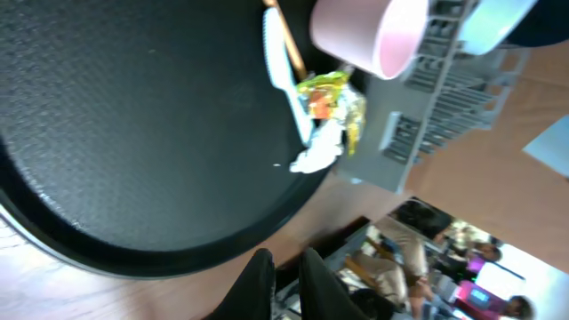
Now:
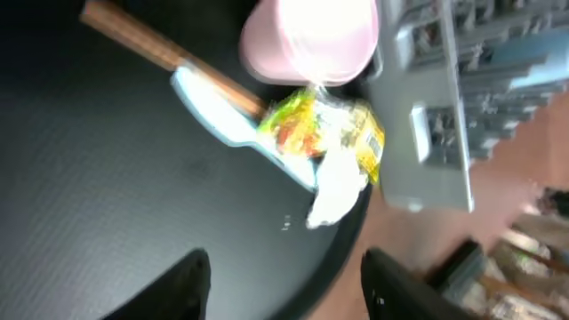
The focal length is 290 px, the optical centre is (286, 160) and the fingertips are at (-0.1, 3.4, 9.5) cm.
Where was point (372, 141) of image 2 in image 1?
[359, 124]
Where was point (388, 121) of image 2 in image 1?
[370, 114]
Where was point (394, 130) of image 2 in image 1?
[371, 122]
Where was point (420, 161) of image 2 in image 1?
[379, 150]
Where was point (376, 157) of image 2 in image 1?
[357, 137]
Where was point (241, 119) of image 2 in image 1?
[288, 70]
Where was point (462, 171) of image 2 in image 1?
[405, 166]
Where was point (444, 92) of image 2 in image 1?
[420, 111]
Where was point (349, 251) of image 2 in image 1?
[308, 198]
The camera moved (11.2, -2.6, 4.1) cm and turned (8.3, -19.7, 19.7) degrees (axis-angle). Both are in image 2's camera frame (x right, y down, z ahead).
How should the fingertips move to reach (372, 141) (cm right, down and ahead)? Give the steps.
Same point in image 1: (359, 124)
Lens distortion: small
Corrected for the turn = (359, 124) rotated by (-8.3, 19.7, -19.7) degrees = (464, 119)
Shift in x = 464 − 372 = 92 px
Pixels from centre = 464 − 286 = 178 px
Depth = (focal length × move right − pixels from centre × move ahead) / shift = (290 × 11.2 − 178 × 4.1) / 92 = (3248 − 729.8) / 92 = 2518.2 / 92 = 27.4 cm
Right of the camera = (x − centre x) × depth / focal length = (372 − 286) × 27.4 / 290 = 8.1 cm
Down from the camera = (y − centre y) × depth / focal length = (141 − 160) × 27.4 / 290 = -1.8 cm
From the fingertips = (right, down, depth) − fingertips = (8.1, -1.8, 27.4) − (-0.1, 3.4, 9.5) = (8.2, -5.2, 17.9) cm
Between the fingers? no
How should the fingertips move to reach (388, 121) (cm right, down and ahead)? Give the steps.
Same point in image 1: (370, 114)
Lens distortion: small
Corrected for the turn = (370, 114) rotated by (-8.3, 19.7, -19.7) degrees = (472, 104)
Shift in x = 472 − 388 = 84 px
Pixels from centre = 472 − 286 = 186 px
Depth = (focal length × move right − pixels from centre × move ahead) / shift = (290 × 11.2 − 186 × 4.1) / 84 = (3248 − 762.6) / 84 = 2485.4 / 84 = 29.6 cm
Right of the camera = (x − centre x) × depth / focal length = (388 − 286) × 29.6 / 290 = 10.4 cm
Down from the camera = (y − centre y) × depth / focal length = (121 − 160) × 29.6 / 290 = -4.0 cm
From the fingertips = (right, down, depth) − fingertips = (10.4, -4.0, 29.6) − (-0.1, 3.4, 9.5) = (10.5, -7.4, 20.1) cm
Between the fingers? no
